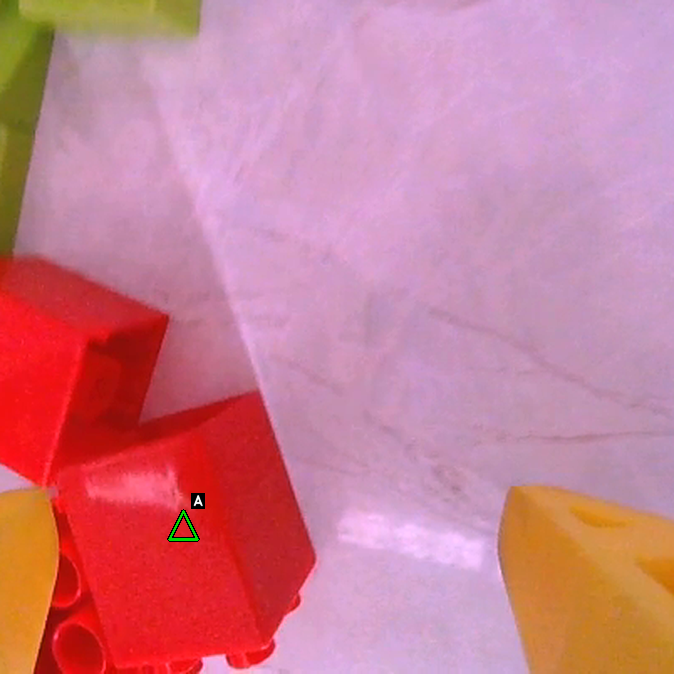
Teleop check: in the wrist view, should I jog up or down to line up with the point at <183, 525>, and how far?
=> 15 mm down
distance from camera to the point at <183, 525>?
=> 112 mm
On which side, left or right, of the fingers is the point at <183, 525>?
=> left
